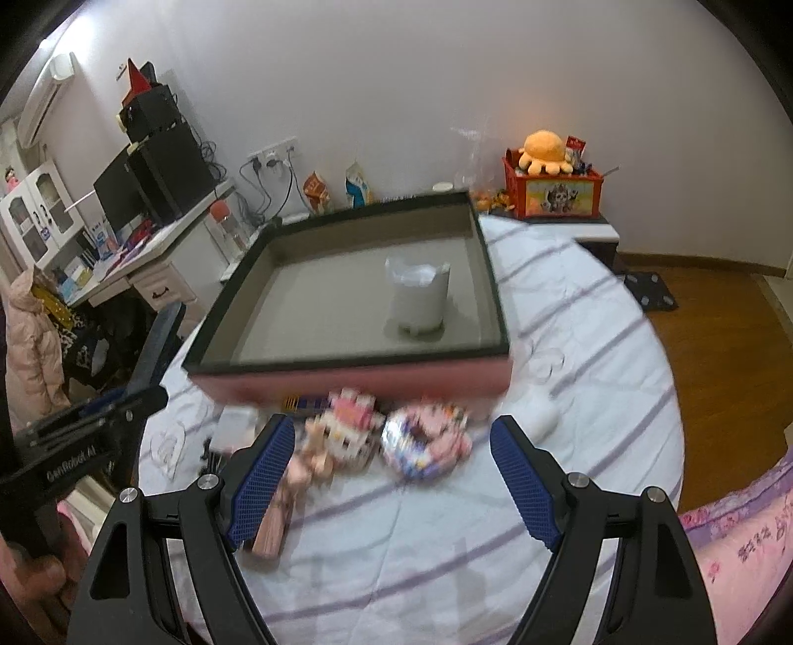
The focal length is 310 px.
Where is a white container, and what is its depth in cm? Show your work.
Pixel: (419, 298)
Endpoints: (393, 295), (446, 301)
Apparent span = √((446 − 393)² + (301 − 295)²) = 53 px
Physical span ≈ 4.4 cm
Distance = focal length × physical span ÷ apparent span = 310 × 4.4 ÷ 53 = 25.7 cm
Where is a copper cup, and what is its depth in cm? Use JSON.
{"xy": [273, 521], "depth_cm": 17.5}
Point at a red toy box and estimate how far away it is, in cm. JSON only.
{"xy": [553, 191], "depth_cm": 81.2}
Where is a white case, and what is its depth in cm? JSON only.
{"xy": [538, 415], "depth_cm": 18.0}
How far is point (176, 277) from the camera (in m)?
0.871
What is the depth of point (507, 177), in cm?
96.0
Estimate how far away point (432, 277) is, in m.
0.233
